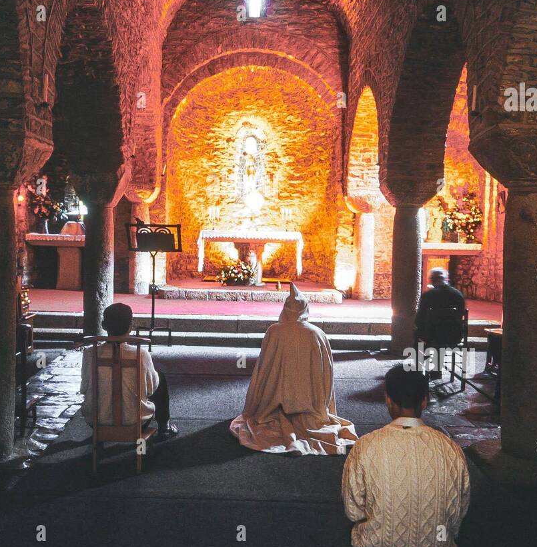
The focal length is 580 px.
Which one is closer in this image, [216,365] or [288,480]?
[288,480]

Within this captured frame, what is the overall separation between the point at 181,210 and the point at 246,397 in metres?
10.6

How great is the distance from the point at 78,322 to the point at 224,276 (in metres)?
4.65

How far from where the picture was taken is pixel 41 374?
767 cm

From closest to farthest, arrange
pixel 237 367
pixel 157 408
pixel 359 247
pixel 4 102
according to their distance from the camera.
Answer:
1. pixel 4 102
2. pixel 157 408
3. pixel 237 367
4. pixel 359 247

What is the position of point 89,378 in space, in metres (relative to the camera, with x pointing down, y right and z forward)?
(0.85, -1.47, 4.84)

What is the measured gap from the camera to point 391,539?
291 centimetres

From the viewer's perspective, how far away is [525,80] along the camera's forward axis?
479 centimetres

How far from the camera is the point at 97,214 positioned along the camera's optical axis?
9.06 metres

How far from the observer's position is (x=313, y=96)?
1524 centimetres

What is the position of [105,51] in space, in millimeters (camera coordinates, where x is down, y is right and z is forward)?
(-3142, -2304, 7921)

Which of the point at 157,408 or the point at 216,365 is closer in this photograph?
the point at 157,408

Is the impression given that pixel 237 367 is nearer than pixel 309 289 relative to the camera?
Yes

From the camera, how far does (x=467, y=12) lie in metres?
5.69

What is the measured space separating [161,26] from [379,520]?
11487 millimetres

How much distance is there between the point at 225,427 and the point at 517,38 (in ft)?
14.4

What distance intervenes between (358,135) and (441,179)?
3497 mm

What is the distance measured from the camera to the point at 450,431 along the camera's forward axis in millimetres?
6077

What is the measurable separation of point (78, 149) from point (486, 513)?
735cm

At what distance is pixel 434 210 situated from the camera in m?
15.1

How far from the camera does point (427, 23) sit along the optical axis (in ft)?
24.2

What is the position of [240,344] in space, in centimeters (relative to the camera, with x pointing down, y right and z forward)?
(113, -46, 962)

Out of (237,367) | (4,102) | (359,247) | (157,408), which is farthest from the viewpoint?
(359,247)
